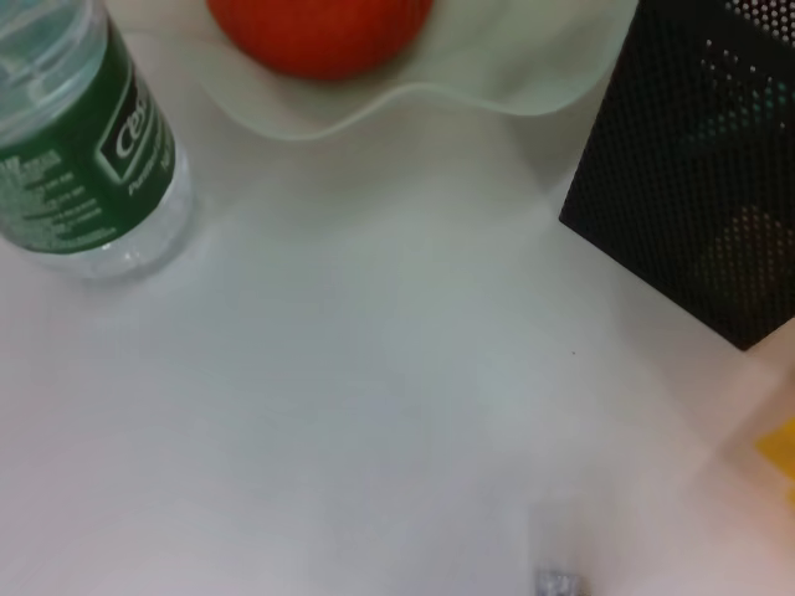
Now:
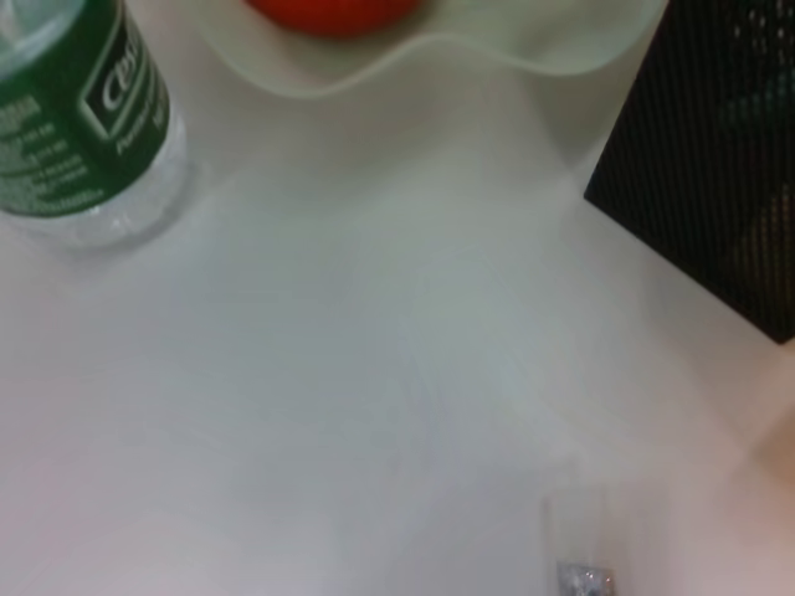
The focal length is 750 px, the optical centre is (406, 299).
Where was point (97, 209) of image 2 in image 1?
[110, 245]
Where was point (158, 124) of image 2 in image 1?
[165, 167]
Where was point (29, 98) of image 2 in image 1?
[51, 152]
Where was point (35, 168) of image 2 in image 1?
[55, 211]
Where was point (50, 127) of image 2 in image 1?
[69, 175]
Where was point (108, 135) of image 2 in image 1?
[121, 180]
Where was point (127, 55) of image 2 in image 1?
[137, 109]
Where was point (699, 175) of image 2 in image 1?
[657, 202]
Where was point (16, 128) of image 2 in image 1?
[39, 177]
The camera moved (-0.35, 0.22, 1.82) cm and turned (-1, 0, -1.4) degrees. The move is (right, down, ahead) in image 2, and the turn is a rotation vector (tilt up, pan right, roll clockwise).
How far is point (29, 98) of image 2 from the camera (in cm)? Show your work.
Match in image 1: (51, 152)
Lens distortion: small
With the camera's turn undone = (51, 152) rotated by (1, 0, 1.4) degrees = (54, 130)
Disparity in y = 130 - 98 = 32 px
Pixels from centre = 130 - 299 = -169 px
Depth = (focal length × move down - pixels from centre × move ahead) / disparity = (750 × 0.22 - (-169) × 1.82) / 32 = (165 - (-307.58)) / 32 = 472.58 / 32 = 14.8 cm
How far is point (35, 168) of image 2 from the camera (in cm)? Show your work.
Match in image 1: (55, 211)
Lens distortion: small
With the camera's turn undone = (55, 211) rotated by (1, 0, 1.4) degrees = (57, 189)
Disparity in x = 57 - 35 = 22 px
Pixels from centre = 57 - 406 = -349 px
Depth = (focal length × move right - pixels from centre × move ahead) / disparity = (750 × (-0.35) - (-349) × 1.82) / 22 = (-262.5 - (-635.18)) / 22 = 372.68 / 22 = 16.9 cm
